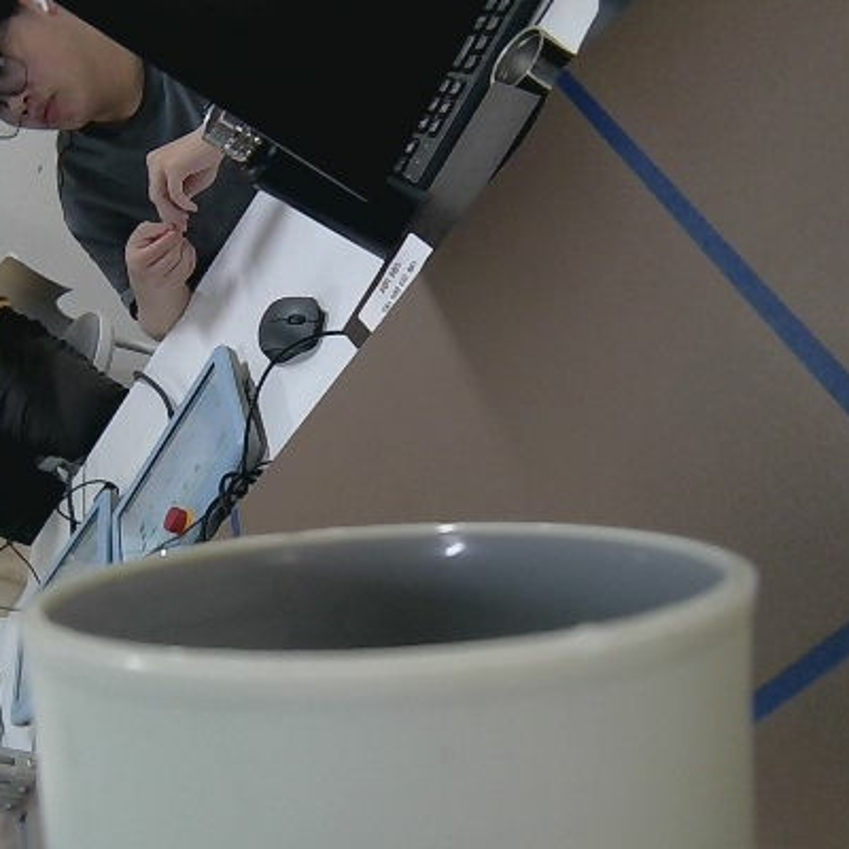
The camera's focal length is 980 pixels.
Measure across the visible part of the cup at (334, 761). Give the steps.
True span ≈ 8.1 cm
Opposite edges: (39, 761), (750, 761)
Span in the image = 750 - 39 = 711 px
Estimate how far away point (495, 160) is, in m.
0.71
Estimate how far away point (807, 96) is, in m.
0.43
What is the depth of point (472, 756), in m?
0.09
